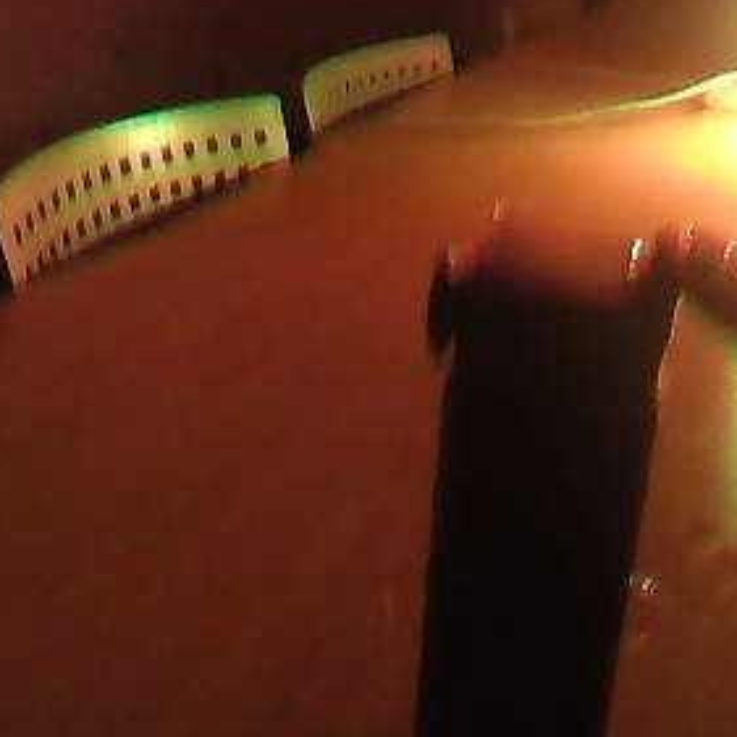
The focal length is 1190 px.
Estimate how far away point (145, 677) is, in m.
0.503
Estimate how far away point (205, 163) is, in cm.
128.0
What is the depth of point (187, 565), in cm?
58.4
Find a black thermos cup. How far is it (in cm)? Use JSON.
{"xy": [549, 405], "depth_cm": 33.3}
